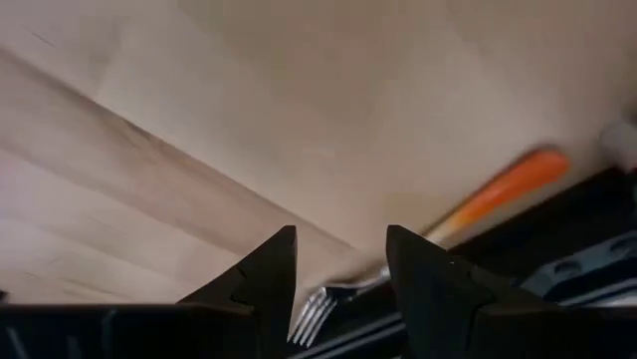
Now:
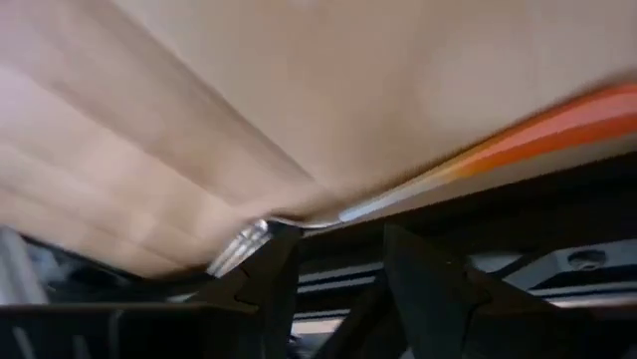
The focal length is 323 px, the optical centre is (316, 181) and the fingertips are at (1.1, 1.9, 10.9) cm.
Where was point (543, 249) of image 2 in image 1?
[533, 266]
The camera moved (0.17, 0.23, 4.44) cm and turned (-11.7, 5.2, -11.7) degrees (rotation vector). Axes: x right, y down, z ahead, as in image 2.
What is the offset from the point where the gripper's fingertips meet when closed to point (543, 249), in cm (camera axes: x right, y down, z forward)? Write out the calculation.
In image 1: (533, 266)
Lens distortion: small
Corrected for the turn = (533, 266) rotated by (11.7, -5.2, 11.7) degrees = (472, 231)
Shift in x = 472 - 543 = -71 px
Pixels from centre = 472 - 316 = 156 px
Depth = (focal length * move right - pixels from centre * move ahead) / shift = (323 * 0.17 - 156 * 4.44) / (-71) = (54.91 - 692.64) / (-71) = -637.73 / (-71) = 9.0 cm
Right of the camera = (x - centre x) * depth / focal length = (543 - 316) * 9.0 / 323 = 6.3 cm
Down from the camera = (y - centre y) * depth / focal length = (249 - 181) * 9.0 / 323 = 1.9 cm
From the fingertips = (right, down, depth) - fingertips = (6.3, 1.9, 9.0) - (1.1, 1.9, 10.9) = (5.2, 0.0, -1.9) cm
Between the fingers? no
